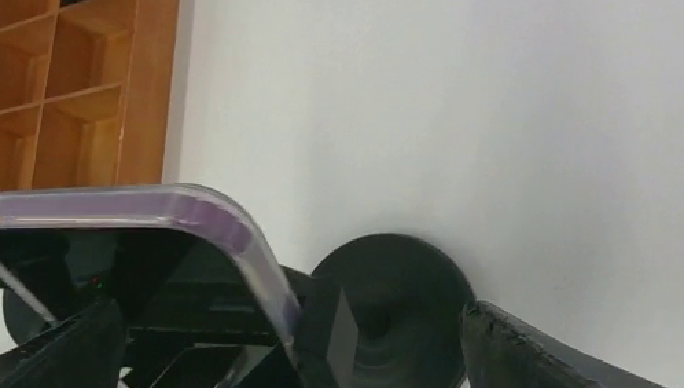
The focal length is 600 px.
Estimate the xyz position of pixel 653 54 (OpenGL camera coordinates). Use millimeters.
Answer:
(173, 77, -352)

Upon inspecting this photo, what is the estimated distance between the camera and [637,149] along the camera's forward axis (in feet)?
1.11

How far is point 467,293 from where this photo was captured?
34.0 centimetres

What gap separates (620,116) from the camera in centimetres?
34.7

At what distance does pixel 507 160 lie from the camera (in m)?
0.36

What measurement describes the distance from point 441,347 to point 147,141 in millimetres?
266

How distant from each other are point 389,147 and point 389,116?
0.02m

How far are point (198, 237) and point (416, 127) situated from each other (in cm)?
29.1

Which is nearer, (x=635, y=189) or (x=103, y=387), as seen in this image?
(x=103, y=387)

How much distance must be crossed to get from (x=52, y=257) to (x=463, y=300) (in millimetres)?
247

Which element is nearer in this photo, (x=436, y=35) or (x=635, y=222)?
(x=635, y=222)

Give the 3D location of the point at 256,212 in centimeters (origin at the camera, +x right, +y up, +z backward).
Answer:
(-6.1, -1.4, -41.7)

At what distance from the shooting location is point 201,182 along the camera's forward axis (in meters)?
0.44

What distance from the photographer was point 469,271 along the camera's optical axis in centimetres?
35.1

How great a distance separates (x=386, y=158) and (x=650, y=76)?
15.5 centimetres

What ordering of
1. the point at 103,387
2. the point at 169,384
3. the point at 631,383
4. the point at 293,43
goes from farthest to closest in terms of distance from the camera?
the point at 293,43, the point at 169,384, the point at 103,387, the point at 631,383

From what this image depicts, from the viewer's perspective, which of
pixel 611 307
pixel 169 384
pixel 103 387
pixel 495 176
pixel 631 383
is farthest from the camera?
pixel 495 176

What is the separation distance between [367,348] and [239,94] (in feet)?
0.72

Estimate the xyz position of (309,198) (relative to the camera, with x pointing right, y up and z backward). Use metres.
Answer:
(-0.023, -0.004, -0.405)

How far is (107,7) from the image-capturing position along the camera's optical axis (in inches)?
19.14

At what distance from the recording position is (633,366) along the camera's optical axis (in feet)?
1.00

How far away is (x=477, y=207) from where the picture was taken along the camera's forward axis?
0.36 m

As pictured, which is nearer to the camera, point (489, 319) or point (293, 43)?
point (489, 319)
